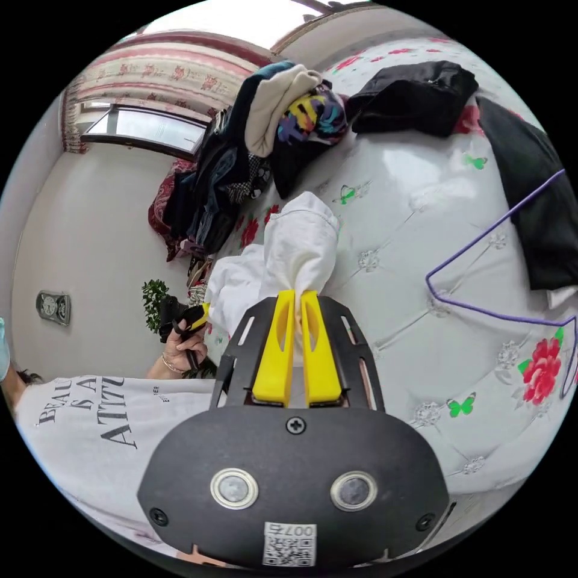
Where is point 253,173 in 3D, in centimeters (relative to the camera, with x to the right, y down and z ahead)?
(-12.4, -41.5, 47.6)

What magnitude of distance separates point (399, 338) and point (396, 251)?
0.350 feet

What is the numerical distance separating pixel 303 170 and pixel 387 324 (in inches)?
16.62

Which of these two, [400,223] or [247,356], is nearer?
[247,356]

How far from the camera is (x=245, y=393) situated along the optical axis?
2.33 inches

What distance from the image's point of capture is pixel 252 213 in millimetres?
584

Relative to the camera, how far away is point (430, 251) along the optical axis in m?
0.15

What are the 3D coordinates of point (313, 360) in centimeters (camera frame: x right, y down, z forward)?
(1.0, 2.8, 7.2)

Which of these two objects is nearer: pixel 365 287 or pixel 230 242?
pixel 365 287

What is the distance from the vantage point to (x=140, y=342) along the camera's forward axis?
3.370ft

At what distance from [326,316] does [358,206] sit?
23.1cm

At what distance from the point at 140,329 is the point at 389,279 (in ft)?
5.30

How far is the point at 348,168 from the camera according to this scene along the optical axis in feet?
0.86

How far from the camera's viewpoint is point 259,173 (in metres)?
0.51

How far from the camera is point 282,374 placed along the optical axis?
6.7 centimetres

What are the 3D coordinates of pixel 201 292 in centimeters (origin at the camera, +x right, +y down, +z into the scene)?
(-48.8, -2.2, 85.3)

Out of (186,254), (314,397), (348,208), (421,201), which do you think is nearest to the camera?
(314,397)

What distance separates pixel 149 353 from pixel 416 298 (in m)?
1.65

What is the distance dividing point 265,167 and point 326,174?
327mm

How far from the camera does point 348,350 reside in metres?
0.07

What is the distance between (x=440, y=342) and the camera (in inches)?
5.22

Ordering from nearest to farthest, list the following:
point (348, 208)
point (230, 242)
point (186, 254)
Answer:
1. point (348, 208)
2. point (230, 242)
3. point (186, 254)

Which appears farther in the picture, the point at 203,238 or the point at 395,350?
the point at 203,238
